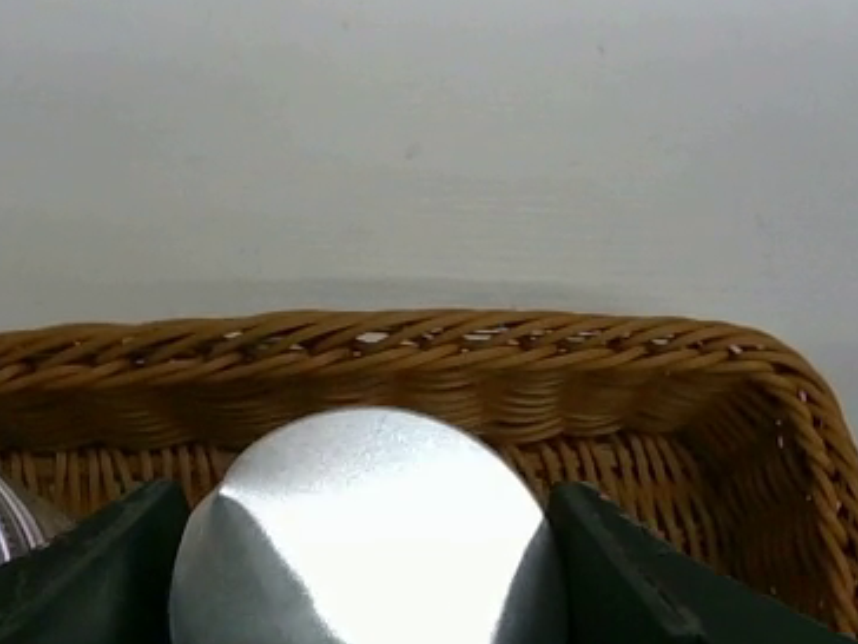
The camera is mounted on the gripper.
Are my finger tips less than 5 cm off from the silver-capped jar at (368, 593)?
yes
